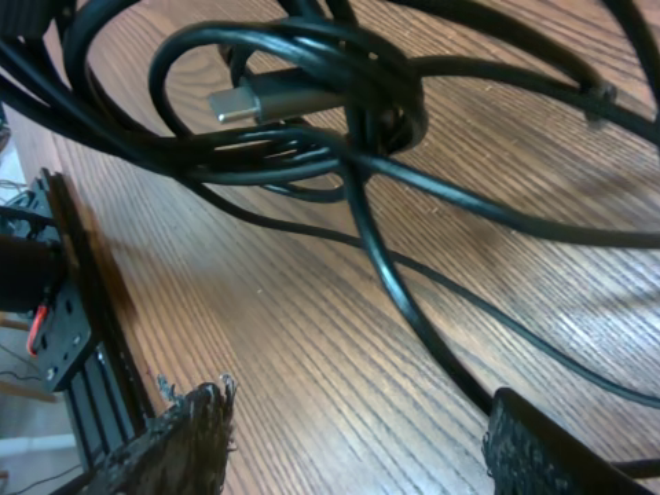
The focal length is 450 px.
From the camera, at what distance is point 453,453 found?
0.652 feet

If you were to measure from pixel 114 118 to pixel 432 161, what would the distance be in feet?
0.535

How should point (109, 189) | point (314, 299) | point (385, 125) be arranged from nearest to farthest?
point (385, 125), point (314, 299), point (109, 189)

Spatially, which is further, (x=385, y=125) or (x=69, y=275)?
(x=69, y=275)

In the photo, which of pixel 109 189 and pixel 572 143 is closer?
pixel 572 143

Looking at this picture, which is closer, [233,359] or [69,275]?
[233,359]

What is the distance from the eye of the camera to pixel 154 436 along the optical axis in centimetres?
7.1

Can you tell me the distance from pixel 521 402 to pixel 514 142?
164mm

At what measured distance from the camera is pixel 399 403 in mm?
219

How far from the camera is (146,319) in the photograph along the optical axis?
0.360 m

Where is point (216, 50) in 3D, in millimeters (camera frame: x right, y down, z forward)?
(-96, -170, 390)

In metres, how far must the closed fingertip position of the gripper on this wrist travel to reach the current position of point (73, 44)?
0.102

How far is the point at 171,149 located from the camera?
0.123m

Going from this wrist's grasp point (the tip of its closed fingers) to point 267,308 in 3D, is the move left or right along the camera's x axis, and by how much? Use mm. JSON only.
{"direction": "left", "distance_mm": 46}

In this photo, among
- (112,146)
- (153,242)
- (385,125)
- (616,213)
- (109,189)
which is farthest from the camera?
(109,189)

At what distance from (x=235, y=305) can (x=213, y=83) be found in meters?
0.195

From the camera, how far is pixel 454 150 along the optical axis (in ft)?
0.762

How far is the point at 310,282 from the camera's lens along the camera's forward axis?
27.1 cm

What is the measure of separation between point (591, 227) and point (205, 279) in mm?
250

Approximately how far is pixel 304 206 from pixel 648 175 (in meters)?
0.186

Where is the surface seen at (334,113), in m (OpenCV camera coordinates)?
(0.004, -0.087, 0.291)

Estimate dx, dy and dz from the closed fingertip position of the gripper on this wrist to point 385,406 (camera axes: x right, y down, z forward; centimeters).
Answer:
(2.1, 4.6, 12.8)

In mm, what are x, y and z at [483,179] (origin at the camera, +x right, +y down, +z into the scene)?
(77, -34, 219)

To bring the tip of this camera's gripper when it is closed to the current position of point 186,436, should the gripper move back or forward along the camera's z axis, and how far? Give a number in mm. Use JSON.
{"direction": "back", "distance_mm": 23}

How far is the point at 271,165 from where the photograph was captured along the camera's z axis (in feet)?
0.378

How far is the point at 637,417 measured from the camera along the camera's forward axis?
0.160 meters

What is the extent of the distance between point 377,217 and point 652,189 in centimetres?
13.2
